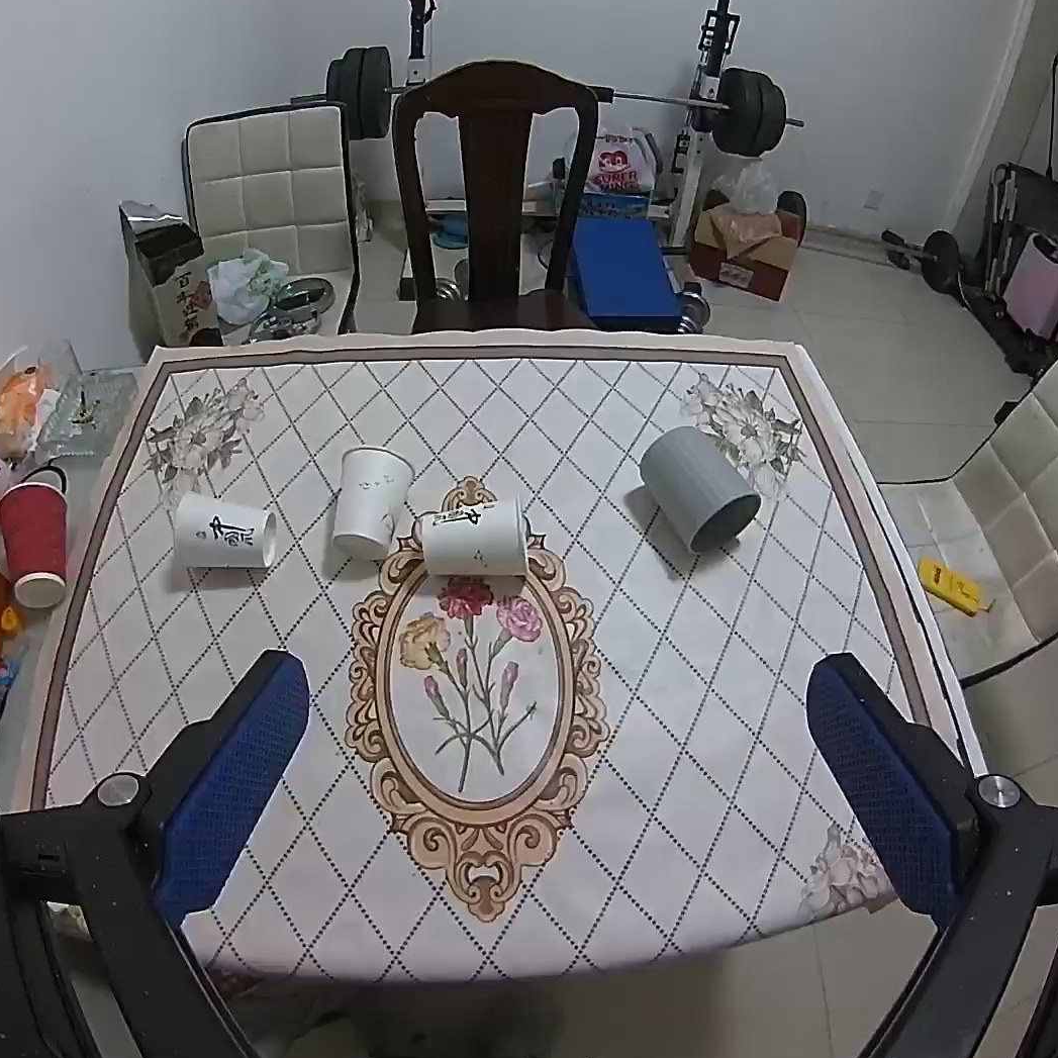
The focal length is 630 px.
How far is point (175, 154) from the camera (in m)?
1.107
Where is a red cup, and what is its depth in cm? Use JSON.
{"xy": [33, 544], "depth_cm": 46.5}
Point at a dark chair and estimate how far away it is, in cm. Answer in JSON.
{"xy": [496, 190], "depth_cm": 123.3}
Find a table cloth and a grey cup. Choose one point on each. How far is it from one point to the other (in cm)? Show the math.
Table cloth: at (663, 806), depth ≈ 44.9 cm
Grey cup: at (700, 488), depth ≈ 56.6 cm
Difference in the image plane ≈ 25.9 cm
Depth difference = 56.6 - 44.9 = 11.7 cm
Distance = √(difference in the image plane² + depth difference²) = √(25.9² + 11.7²) = 28.4 cm
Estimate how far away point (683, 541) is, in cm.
58.7
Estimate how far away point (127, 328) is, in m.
1.030
